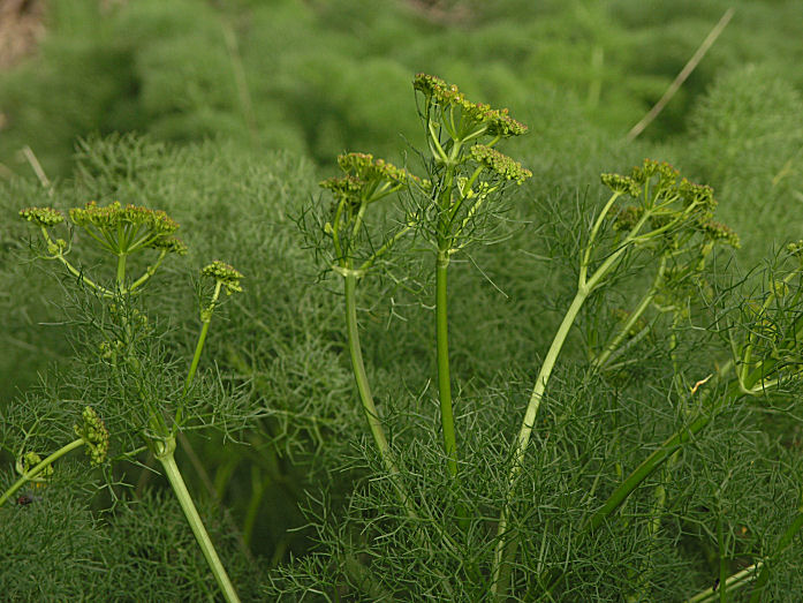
1. So how far away from us is the green flower stalk located at (461, 198) in this picture? In cm, please.
72.3
2. Give the depth of the yellow-green flower cluster located at (129, 227) relative to the camera. In cm, please.
78.4
3. Range to the umbel flower cluster located at (111, 238)? In cm, please.
74.5
4. Check whether the distance from the camera to the flower bud cluster located at (468, 107) exceeds 100 cm. True or false?
False
